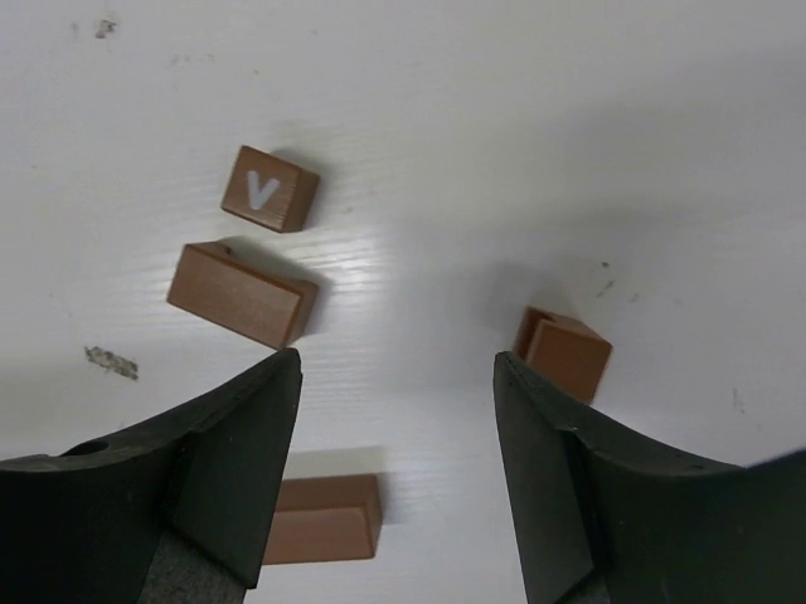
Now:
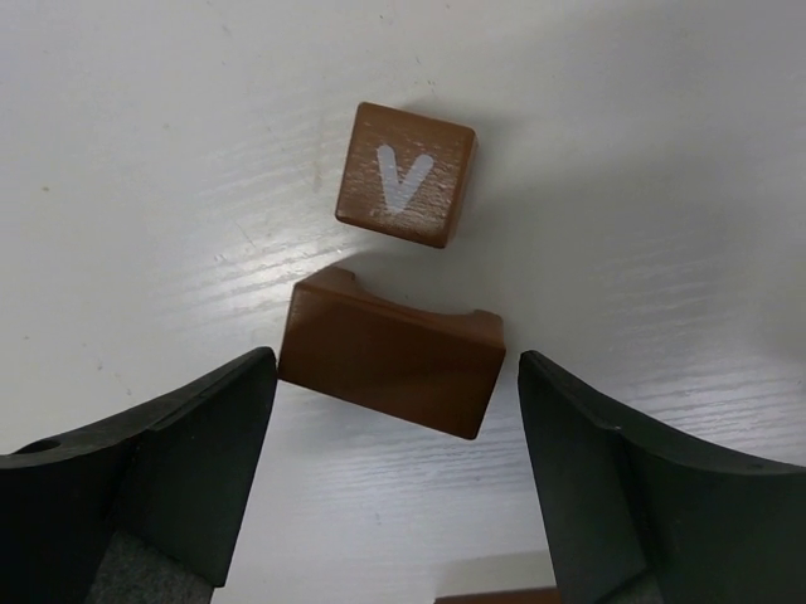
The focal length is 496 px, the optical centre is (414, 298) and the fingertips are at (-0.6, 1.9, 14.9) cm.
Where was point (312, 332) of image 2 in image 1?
[197, 272]
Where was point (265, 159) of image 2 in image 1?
[188, 168]
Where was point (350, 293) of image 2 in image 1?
[220, 255]
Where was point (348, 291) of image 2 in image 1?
[218, 253]
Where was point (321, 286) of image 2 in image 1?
[207, 246]
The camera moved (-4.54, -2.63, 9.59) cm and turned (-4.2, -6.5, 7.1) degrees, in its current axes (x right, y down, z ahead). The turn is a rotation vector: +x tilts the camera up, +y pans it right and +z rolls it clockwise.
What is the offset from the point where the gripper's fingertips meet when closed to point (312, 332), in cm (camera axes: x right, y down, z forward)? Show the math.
Same point in image 1: (197, 272)
Lens distortion: small
With the camera's turn undone = (197, 272) rotated by (4.2, 6.5, -7.1) degrees = (257, 260)
Shift in y = 260 - 332 = -72 px
Pixels from centre = 260 - 298 = -38 px
Depth = (focal length * move down - pixels from centre * move ahead) / shift = (496 * (-2.63) - (-38) * 9.59) / (-72) = (-1304.48 - (-364.42)) / (-72) = -940.06 / (-72) = 13.1 cm
Right of the camera = (x - centre x) * depth / focal length = (312 - 414) * 13.1 / 496 = -2.7 cm
Down from the camera = (y - centre y) * depth / focal length = (332 - 298) * 13.1 / 496 = 0.9 cm
From the fingertips = (right, down, depth) - fingertips = (-2.7, 0.9, 13.1) - (-0.6, 1.9, 14.9) = (-2.1, -1.0, -1.8) cm
Between the fingers? no
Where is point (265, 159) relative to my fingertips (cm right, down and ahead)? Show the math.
Same point in image 1: (188, 168)
Lens distortion: small
With the camera's turn undone = (188, 168) rotated by (4.2, 6.5, -7.1) degrees = (233, 160)
Shift in x = 233 - 265 = -32 px
Pixels from centre = 233 - 414 = -181 px
Depth = (focal length * move right - pixels from centre * move ahead) / shift = (496 * (-4.54) - (-181) * 9.59) / (-32) = (-2251.84 - (-1735.79)) / (-32) = -516.05 / (-32) = 16.1 cm
Right of the camera = (x - centre x) * depth / focal length = (265 - 414) * 16.1 / 496 = -4.8 cm
Down from the camera = (y - centre y) * depth / focal length = (159 - 298) * 16.1 / 496 = -4.5 cm
From the fingertips = (right, down, depth) - fingertips = (-4.8, -4.5, 16.1) - (-0.6, 1.9, 14.9) = (-4.2, -6.4, 1.2) cm
Between the fingers? no
